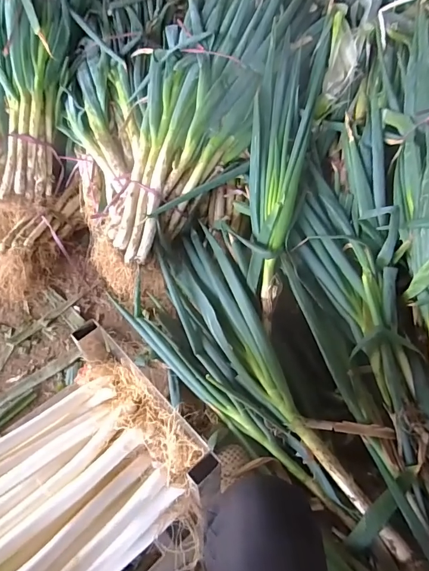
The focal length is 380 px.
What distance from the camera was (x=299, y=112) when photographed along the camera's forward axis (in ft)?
3.068

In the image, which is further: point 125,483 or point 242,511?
point 125,483

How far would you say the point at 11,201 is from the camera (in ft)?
3.763

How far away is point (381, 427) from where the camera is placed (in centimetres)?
78.6

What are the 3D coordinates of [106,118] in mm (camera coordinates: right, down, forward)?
(-296, -459, 1046)

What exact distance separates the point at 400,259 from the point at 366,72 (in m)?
0.486

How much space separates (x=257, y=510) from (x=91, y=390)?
0.373 meters

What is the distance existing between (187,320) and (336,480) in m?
0.467

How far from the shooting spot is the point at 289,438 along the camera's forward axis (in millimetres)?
817

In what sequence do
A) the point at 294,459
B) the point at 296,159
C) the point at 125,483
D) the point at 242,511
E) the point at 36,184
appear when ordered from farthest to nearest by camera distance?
the point at 36,184 > the point at 296,159 > the point at 294,459 > the point at 125,483 > the point at 242,511

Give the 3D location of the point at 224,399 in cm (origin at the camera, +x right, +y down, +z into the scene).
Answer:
(2.3, 26.5, 88.7)

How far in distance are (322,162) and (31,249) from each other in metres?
0.830

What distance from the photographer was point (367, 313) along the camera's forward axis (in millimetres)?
833

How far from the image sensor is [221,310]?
3.004 feet

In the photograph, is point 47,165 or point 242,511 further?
point 47,165

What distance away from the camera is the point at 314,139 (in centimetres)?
98.3

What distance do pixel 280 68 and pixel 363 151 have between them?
29.7cm

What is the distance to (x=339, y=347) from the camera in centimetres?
84.9

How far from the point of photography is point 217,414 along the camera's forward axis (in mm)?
875

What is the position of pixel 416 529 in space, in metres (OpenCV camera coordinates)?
(0.350, 0.423, 0.663)

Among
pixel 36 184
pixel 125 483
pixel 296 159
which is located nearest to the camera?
pixel 125 483

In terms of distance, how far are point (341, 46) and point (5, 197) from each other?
101.8 cm

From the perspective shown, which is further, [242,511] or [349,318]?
[349,318]
